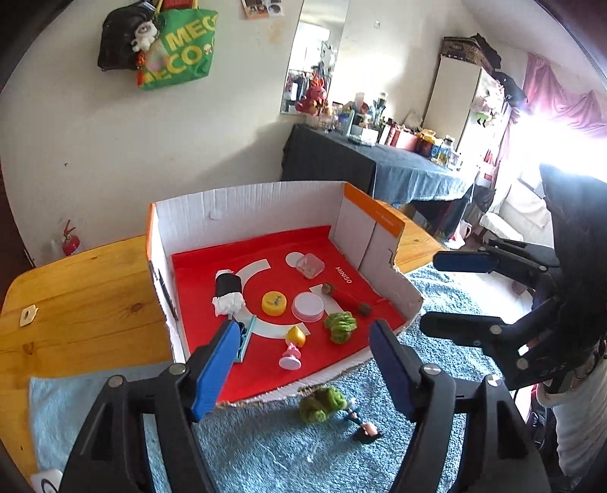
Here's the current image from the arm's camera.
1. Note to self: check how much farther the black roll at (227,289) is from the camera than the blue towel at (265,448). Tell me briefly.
Just about 10.4 cm.
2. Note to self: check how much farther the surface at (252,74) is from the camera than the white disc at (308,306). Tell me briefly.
Just about 63.3 cm.
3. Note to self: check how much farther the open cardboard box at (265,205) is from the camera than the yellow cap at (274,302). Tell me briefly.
Just about 4.1 cm.
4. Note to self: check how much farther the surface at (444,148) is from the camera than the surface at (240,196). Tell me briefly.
Just about 108.4 cm.
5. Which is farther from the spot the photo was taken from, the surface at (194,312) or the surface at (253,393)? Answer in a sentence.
The more distant is the surface at (194,312).
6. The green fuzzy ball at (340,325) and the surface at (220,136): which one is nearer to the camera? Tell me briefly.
The green fuzzy ball at (340,325), I think.
